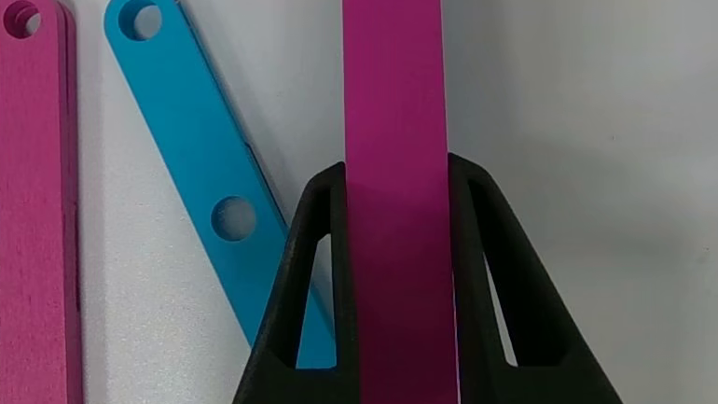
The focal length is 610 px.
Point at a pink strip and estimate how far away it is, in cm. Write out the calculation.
Location: (395, 98)
Edges: (345, 179), (448, 175)
Apparent size = √((448 - 345)² + (179 - 175)²) = 103 px
True size ≈ 2.0 cm
Depth = focal length · true size / apparent size = 610 · 2.0 / 103 = 11.8 cm
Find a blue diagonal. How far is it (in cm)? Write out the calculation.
Location: (195, 145)
Edges: (170, 174), (243, 139)
Apparent size = √((243 - 170)² + (174 - 139)²) = 81 px
True size ≈ 1.8 cm
Depth = focal length · true size / apparent size = 610 · 1.8 / 81 = 13.6 cm
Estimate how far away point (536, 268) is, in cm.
9.9
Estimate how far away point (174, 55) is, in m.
0.137
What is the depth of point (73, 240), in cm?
14.1
